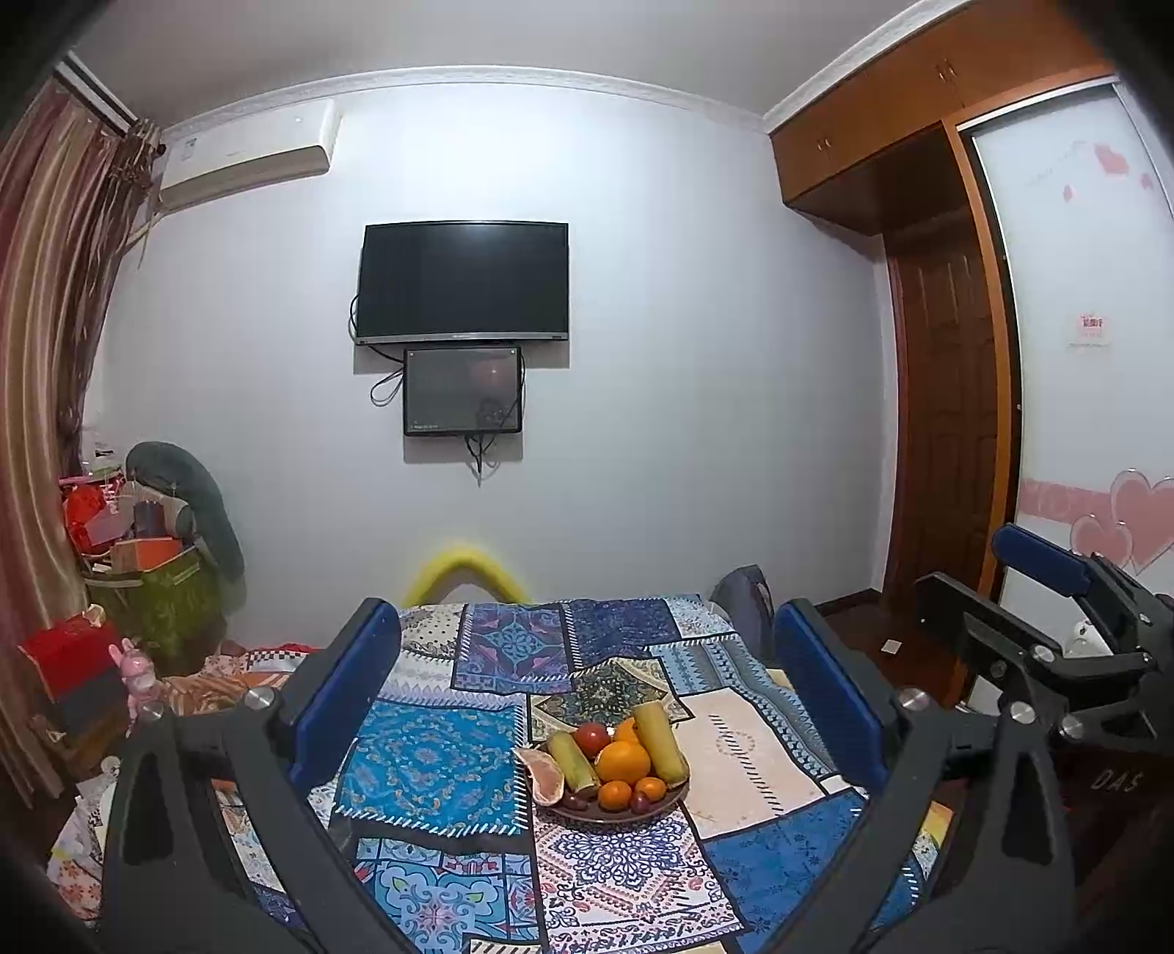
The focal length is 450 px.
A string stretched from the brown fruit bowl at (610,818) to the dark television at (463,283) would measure 146.5 cm.
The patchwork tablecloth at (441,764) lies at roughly 45.3 cm from the camera.
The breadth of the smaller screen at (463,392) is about 37.9 cm.
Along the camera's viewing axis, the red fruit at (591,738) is 49.1 cm out.
